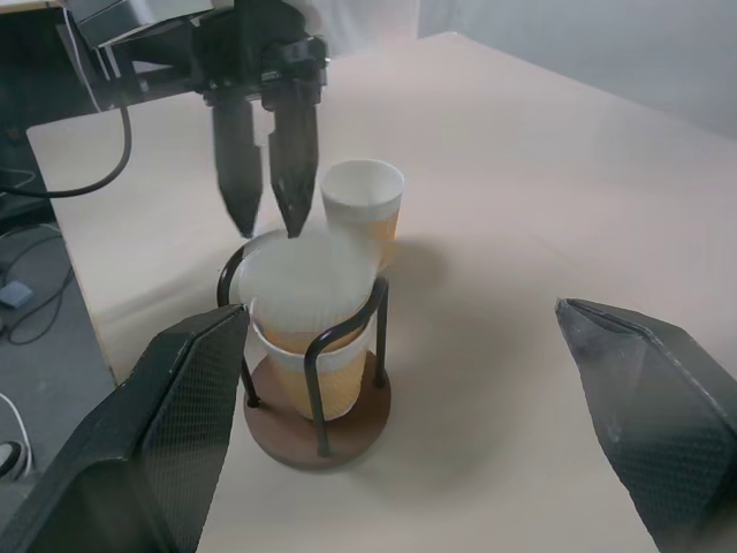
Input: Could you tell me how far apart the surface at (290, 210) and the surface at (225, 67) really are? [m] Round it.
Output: 0.07 metres or so.
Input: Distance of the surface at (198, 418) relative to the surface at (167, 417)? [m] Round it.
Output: roughly 0.01 metres
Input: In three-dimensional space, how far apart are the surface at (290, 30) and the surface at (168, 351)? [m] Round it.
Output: It comes to 0.18 metres.
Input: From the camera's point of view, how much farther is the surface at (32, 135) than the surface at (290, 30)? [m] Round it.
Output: It's 0.37 metres farther away.
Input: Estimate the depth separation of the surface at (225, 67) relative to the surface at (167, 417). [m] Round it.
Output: Close to 0.14 metres.
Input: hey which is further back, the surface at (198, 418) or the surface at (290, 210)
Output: I'd go with the surface at (290, 210).
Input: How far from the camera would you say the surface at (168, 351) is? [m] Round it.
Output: Around 0.07 metres.
